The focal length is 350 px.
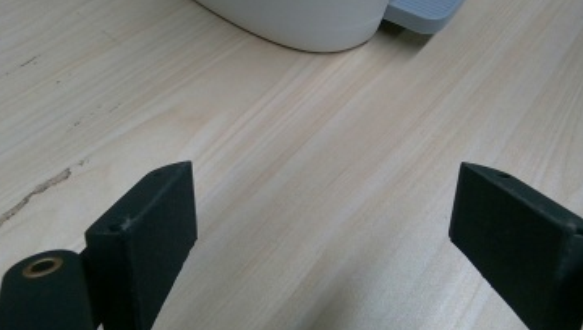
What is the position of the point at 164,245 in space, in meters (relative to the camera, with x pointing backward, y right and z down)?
(-0.081, -0.029, 0.018)

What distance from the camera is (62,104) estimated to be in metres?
0.194

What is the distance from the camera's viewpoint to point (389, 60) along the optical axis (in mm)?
220

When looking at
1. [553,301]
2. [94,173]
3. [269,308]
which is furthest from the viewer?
[94,173]

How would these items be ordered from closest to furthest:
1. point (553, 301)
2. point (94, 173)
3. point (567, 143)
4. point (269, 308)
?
point (553, 301), point (269, 308), point (94, 173), point (567, 143)

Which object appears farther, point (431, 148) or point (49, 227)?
point (431, 148)

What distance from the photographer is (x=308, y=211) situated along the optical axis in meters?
0.171

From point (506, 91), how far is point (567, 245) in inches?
7.02

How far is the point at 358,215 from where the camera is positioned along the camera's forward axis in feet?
0.559

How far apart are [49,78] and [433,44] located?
0.779 feet

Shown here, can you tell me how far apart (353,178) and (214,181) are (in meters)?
0.070

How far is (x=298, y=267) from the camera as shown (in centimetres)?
15.8

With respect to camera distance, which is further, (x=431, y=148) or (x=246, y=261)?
(x=431, y=148)

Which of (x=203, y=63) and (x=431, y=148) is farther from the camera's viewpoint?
(x=203, y=63)

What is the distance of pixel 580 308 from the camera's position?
0.068 m

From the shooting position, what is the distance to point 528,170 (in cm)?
18.6

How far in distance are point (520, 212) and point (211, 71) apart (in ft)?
0.586

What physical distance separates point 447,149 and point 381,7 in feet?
0.292

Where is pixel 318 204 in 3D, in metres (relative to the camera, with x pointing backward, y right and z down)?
(-0.172, 0.013, 0.019)

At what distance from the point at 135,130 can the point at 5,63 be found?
3.81 inches

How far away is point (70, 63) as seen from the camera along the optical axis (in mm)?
208

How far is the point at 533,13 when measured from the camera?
249mm

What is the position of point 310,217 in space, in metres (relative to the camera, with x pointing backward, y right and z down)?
(-0.169, 0.009, 0.025)
